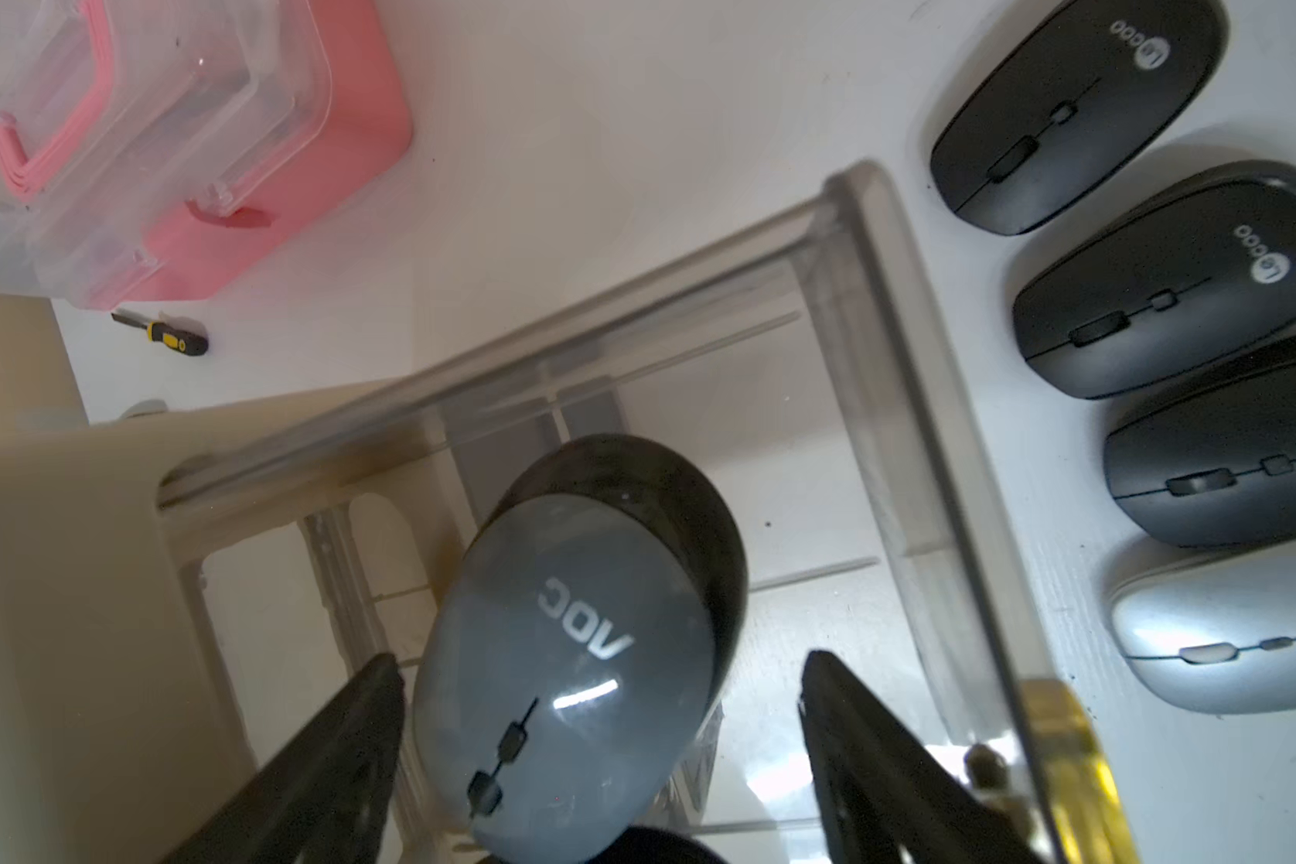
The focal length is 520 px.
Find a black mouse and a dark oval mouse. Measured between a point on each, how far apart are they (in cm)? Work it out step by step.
Black mouse: at (1118, 59), depth ≈ 18.4 cm
Dark oval mouse: at (1205, 269), depth ≈ 18.2 cm
Offset in the image plane ≈ 7.6 cm
Depth offset = 18.4 - 18.2 = 0.2 cm
Total distance = sqrt(offset in the image plane^2 + depth offset^2) = sqrt(7.6^2 + 0.2^2) = 7.6 cm
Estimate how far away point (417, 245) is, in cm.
33.8
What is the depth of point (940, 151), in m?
0.218
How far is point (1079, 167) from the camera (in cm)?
19.6
